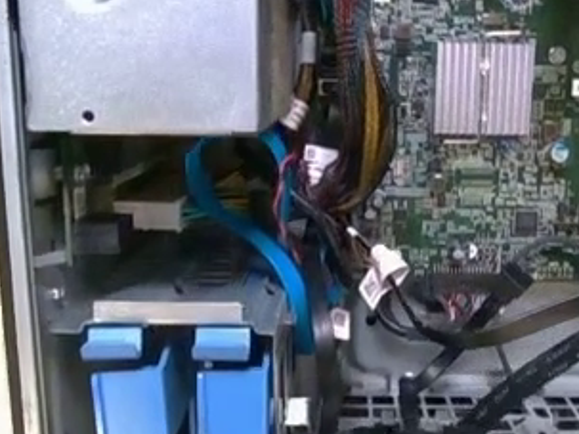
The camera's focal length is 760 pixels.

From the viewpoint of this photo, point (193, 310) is 8.8 inches away.
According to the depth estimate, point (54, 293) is 9.2 inches from the camera.
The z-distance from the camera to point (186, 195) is 11.0 inches.
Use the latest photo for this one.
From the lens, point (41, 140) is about 8.7 inches away.
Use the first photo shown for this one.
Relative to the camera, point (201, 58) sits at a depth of 7.9 inches.
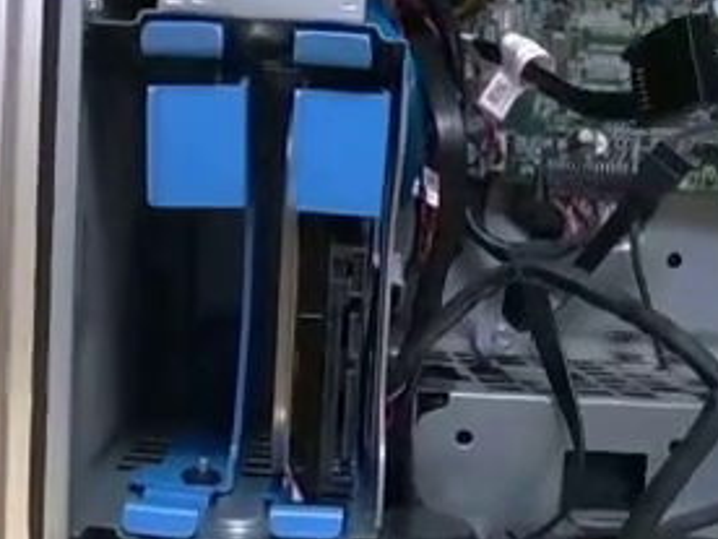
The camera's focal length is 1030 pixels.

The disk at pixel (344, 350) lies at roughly 9.1 inches from the camera.
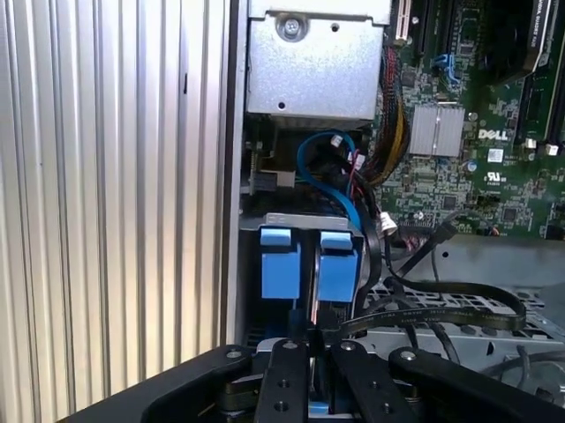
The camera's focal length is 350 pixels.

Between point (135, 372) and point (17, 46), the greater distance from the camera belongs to point (135, 372).
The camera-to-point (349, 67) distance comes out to 6.4 inches.
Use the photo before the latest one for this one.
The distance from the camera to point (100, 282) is 10.2 inches.
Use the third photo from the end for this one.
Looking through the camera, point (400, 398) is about 14.2 inches away.
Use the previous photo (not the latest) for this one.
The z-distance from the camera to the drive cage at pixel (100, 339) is 10.4 inches.
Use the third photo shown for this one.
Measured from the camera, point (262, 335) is 11.2 inches away.
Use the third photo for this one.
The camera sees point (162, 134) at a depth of 13.2 inches.
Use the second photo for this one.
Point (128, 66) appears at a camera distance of 9.2 inches.
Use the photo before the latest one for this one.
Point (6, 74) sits 14.7 inches from the camera.
